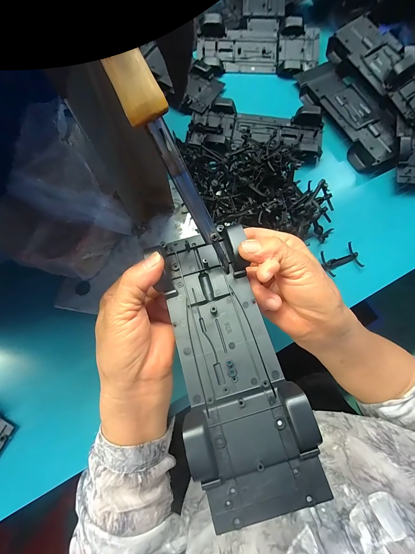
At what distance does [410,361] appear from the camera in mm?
282

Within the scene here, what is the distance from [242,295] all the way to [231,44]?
0.443m

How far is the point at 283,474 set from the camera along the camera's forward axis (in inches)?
5.83

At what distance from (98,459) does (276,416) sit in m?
0.159

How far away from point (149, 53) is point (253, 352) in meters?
0.469

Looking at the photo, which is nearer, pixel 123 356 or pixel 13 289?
pixel 123 356

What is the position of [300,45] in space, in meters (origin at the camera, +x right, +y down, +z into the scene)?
(0.150, -0.373, 0.390)

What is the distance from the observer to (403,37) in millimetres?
399

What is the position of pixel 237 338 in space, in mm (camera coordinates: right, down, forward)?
(22, 46, 182)

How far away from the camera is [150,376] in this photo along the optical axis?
190 millimetres

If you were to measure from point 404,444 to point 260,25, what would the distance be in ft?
1.986

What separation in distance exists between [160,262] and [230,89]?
0.363 metres

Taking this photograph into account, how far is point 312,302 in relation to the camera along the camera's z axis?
18.9 centimetres

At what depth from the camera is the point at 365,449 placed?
22.4 centimetres

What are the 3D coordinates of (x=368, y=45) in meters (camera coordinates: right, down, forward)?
(0.237, -0.339, 0.356)

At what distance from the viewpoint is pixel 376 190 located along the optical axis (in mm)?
347

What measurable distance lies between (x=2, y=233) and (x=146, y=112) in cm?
24.3

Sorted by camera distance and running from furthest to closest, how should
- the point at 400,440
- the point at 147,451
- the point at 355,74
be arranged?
the point at 355,74
the point at 400,440
the point at 147,451

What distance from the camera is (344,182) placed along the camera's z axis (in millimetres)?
363

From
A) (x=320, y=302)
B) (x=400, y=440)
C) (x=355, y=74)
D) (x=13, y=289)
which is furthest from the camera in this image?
(x=355, y=74)

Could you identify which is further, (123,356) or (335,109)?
(335,109)

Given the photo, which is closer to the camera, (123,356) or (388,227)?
(123,356)

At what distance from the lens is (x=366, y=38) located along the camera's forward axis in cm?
35.9
